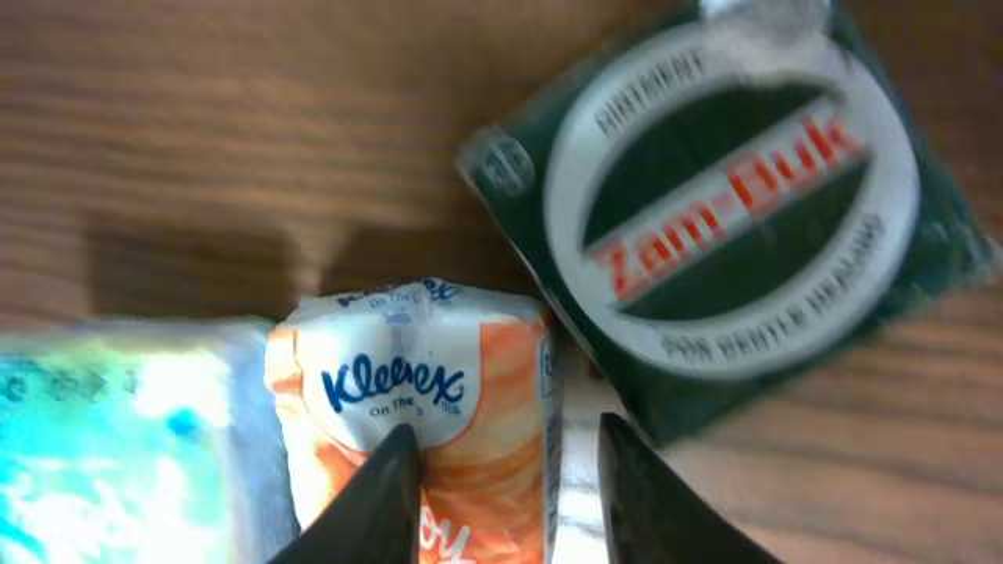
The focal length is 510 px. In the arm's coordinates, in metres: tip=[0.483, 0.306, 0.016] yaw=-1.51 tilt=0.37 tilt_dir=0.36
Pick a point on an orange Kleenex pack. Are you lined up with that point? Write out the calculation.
Orange Kleenex pack: at (417, 415)
Spot straight below the gripper: (495, 466)
Gap right in the picture ≈ -0.013 m
Gap up in the picture ≈ 0.010 m
Picture right, in the arm's axes = (cos(yaw), sin(yaw)) = (cos(-1.51), sin(-1.51)) = (0.061, -0.998)
Picture up, in the arm's axes = (-sin(yaw), cos(yaw)) = (0.998, 0.061)
Move = gap right × picture right + gap up × picture up = -0.013 × (0.061, -0.998) + 0.010 × (0.998, 0.061) = (0.009, 0.014) m
Goal = tip + move = (0.483, 0.306) + (0.009, 0.014) = (0.492, 0.320) m
Distance to move = √(0.009² + 0.014²) = 0.017 m
Lined up (within 0.02 m)? 0.017 < 0.02, so yes
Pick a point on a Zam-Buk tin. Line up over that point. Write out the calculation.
Zam-Buk tin: at (737, 220)
Spot straight below the gripper: (495, 466)
Gap right in the picture ≈ 0.040 m
Gap up in the picture ≈ 0.045 m
Picture right, in the arm's axes = (cos(yaw), sin(yaw)) = (cos(-1.51), sin(-1.51)) = (0.061, -0.998)
Picture up, in the arm's axes = (-sin(yaw), cos(yaw)) = (0.998, 0.061)
Move = gap right × picture right + gap up × picture up = 0.040 × (0.061, -0.998) + 0.045 × (0.998, 0.061) = (0.047, -0.037) m
Goal = tip + move = (0.483, 0.306) + (0.047, -0.037) = (0.530, 0.269) m
Distance to move = √(0.047² + (-0.037)²) = 0.060 m
Lined up before the move (within 0.02 m)? 0.060 ≥ 0.02, so no
